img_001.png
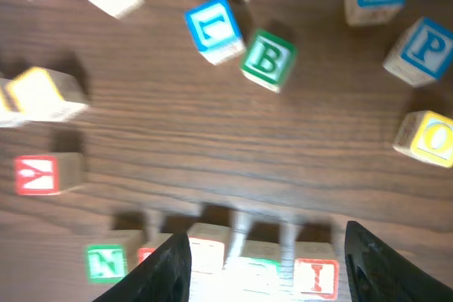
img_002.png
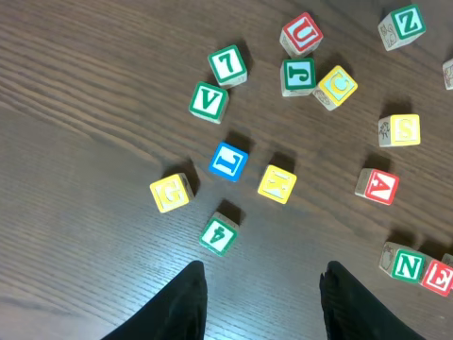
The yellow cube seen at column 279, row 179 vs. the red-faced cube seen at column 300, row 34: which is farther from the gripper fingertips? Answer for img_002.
The red-faced cube.
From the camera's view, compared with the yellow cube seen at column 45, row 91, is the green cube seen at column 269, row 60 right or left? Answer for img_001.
Right.
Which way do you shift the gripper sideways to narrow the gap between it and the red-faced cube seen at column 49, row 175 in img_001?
Left.
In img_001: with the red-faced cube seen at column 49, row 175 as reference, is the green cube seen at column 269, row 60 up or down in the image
Up.
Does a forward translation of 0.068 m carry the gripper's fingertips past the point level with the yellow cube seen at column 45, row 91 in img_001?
Nope.
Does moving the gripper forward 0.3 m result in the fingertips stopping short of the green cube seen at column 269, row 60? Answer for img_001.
Nope.
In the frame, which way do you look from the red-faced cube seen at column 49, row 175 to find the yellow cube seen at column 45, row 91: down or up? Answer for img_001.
Up.
